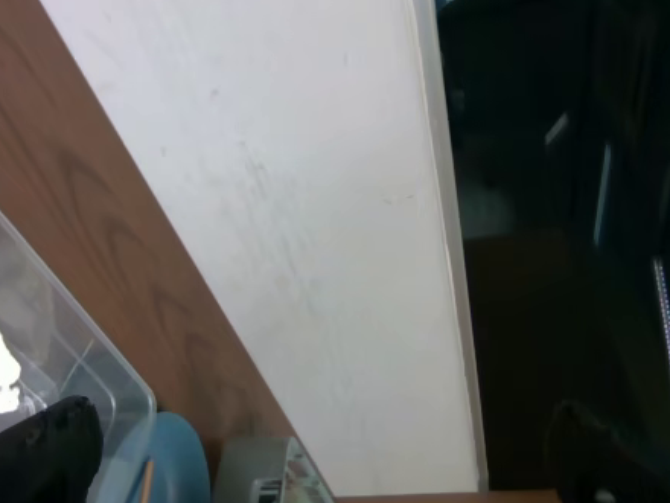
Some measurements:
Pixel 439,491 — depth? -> 1.210m
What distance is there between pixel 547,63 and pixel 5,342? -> 0.575m
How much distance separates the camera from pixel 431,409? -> 0.969m
